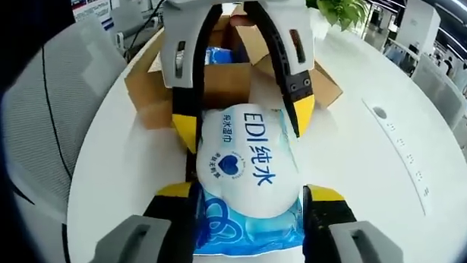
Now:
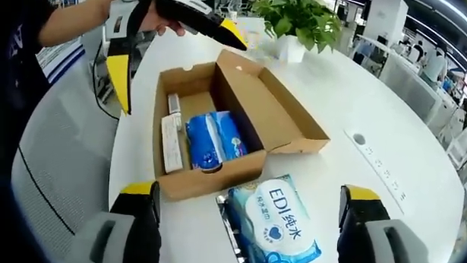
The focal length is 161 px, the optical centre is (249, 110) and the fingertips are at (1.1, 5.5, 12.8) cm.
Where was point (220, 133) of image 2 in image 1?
[212, 59]
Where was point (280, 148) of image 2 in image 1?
[265, 60]
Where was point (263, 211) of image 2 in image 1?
[224, 131]
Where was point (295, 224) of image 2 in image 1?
[267, 162]
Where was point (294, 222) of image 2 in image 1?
[267, 158]
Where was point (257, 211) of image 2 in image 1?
[216, 130]
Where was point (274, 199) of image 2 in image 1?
[247, 122]
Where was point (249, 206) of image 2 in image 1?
[208, 121]
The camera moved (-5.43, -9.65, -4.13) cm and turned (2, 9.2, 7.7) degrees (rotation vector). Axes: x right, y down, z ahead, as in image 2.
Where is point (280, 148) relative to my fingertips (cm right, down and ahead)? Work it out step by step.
Match in image 1: (265, 60)
Lens distortion: small
Without the rotation = (265, 60) rotated by (-2, -9.2, -7.7) degrees = (233, 66)
Disparity in y = 66 - 148 = -82 px
Pixels from centre = 66 - 110 = -44 px
Depth = (focal length × move down - pixels from centre × move ahead) / disparity = (161 × (-9.65) - (-44) × (-4.13)) / (-82) = (-1553.65 - 181.72) / (-82) = -1735.37 / (-82) = 21.2 cm
Right of the camera ≈ 4.2 cm
Down from the camera ≈ 5.1 cm
From the fingertips = (right, down, depth) - fingertips = (4.2, 5.1, 21.2) - (1.1, 5.5, 12.8) = (3.1, -0.4, 8.4) cm
Between the fingers? no
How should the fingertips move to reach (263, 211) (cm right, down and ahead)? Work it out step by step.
Match in image 1: (224, 131)
Lens distortion: too large to triangulate
Depth by eye ≈ 16.6 cm
Right of the camera ≈ 1.6 cm
Down from the camera ≈ 12.1 cm
From the fingertips = (right, down, depth) - fingertips = (1.6, 12.1, 16.6) - (1.1, 5.5, 12.8) = (0.5, 6.6, 3.8) cm
Between the fingers? no
